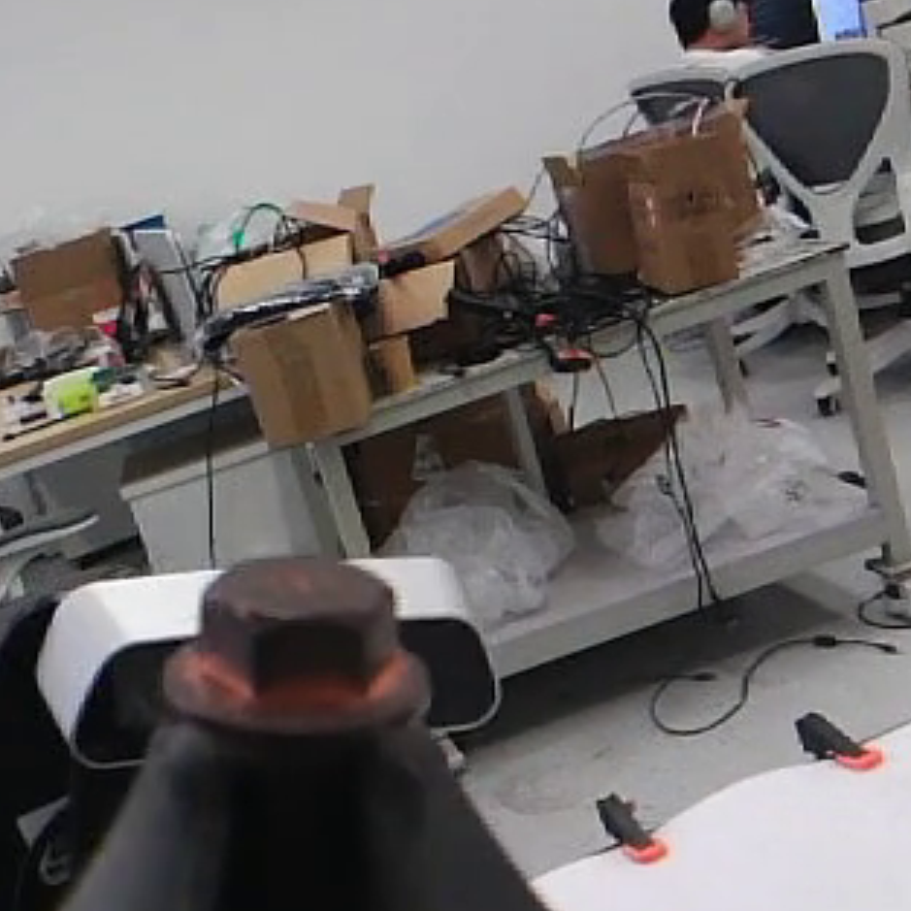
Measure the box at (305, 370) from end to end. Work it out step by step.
Physical span ≈ 19.2 cm
Opposite edges: (288, 317), (327, 436)
Apparent span = sqrt((327 - 288)^2 + (436 - 317)^2) = 125 px
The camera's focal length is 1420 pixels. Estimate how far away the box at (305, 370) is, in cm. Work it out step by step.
Distance from the camera = focal length * physical span / apparent span = 1420 * 19.2 / 125 = 218.1 cm
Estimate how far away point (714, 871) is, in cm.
69.7
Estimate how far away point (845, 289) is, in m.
2.41
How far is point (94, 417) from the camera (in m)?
2.71
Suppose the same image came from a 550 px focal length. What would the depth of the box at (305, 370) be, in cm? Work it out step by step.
Distance from the camera = focal length * physical span / apparent span = 550 * 19.2 / 125 = 84.5 cm
